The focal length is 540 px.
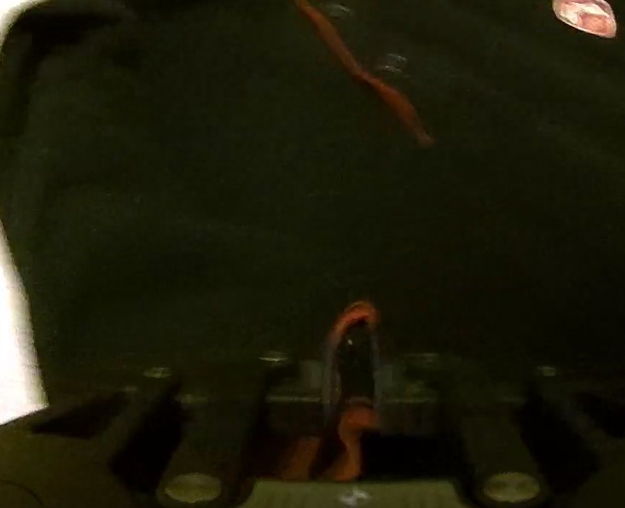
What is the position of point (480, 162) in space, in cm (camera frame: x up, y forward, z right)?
(3.6, 20.4, 6.5)

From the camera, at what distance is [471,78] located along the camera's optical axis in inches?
8.90

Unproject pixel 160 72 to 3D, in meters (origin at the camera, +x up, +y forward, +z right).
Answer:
(0.082, 0.235, -0.071)

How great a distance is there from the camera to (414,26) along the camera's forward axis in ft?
0.794

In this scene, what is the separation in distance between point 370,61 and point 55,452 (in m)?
0.207

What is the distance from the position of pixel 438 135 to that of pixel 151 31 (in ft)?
0.486

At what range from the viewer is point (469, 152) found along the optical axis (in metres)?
0.207

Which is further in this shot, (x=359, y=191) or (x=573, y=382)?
(x=359, y=191)

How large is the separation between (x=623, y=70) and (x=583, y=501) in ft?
0.795

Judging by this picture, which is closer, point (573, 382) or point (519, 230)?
point (573, 382)

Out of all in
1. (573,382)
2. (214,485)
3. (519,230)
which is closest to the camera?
(214,485)

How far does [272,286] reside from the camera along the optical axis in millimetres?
189

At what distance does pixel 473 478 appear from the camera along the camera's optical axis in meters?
0.066

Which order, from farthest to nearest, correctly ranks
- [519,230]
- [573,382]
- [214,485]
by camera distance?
[519,230]
[573,382]
[214,485]

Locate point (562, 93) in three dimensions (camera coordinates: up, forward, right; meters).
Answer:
(0.072, 0.220, 0.112)

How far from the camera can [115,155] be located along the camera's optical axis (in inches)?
8.51

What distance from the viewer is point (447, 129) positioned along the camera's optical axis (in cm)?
21.3

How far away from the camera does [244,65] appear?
0.765 ft

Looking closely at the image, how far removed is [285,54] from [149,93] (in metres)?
0.064

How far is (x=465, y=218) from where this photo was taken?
0.640 ft

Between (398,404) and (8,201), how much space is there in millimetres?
200

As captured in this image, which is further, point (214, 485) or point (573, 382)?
point (573, 382)
